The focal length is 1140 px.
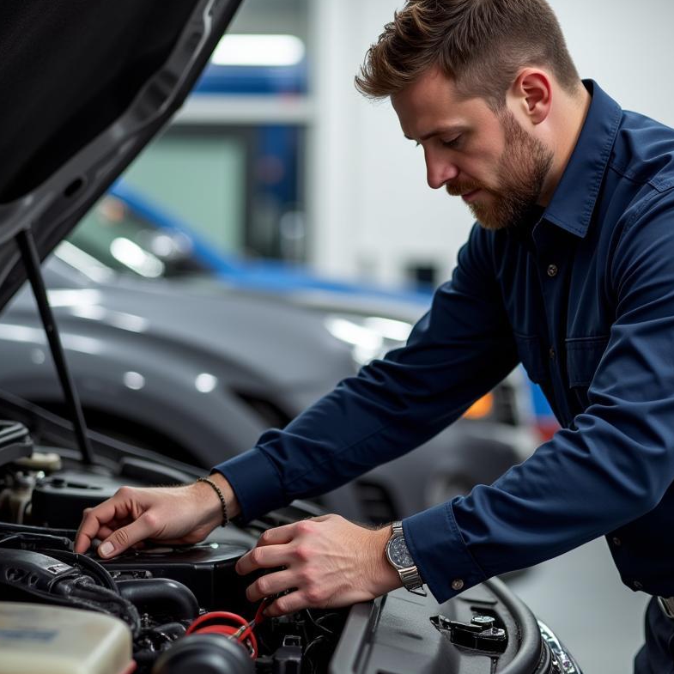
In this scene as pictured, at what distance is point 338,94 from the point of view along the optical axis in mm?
9264

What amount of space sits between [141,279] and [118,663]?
3.00 metres

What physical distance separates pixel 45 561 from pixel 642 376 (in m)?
0.78

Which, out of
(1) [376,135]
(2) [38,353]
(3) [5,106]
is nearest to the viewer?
(3) [5,106]

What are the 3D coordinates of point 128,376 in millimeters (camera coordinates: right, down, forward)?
(-587, 111, 3239)

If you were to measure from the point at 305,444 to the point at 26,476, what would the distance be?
53 cm

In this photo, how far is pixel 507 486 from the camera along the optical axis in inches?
53.8

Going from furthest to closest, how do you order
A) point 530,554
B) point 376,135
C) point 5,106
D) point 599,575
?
point 376,135
point 599,575
point 5,106
point 530,554

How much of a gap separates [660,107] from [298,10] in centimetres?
307

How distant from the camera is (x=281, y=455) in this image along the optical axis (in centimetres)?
186

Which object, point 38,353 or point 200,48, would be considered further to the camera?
point 38,353

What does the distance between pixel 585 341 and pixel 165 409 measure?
182 centimetres

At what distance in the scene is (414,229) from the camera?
921 centimetres

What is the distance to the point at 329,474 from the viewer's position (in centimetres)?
188

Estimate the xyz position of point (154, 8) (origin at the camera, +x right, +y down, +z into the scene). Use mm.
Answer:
(-305, -550, 1929)

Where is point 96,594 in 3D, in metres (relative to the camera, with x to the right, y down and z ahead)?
(-0.29, 0.31, 1.39)

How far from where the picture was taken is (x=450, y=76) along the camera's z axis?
1.54m

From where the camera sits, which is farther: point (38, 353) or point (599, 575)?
point (599, 575)

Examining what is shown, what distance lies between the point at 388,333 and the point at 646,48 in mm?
6287

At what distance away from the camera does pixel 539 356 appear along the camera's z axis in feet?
5.81

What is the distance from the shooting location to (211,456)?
10.5 ft

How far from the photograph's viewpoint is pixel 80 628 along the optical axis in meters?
1.17

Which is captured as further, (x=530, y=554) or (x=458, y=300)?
(x=458, y=300)
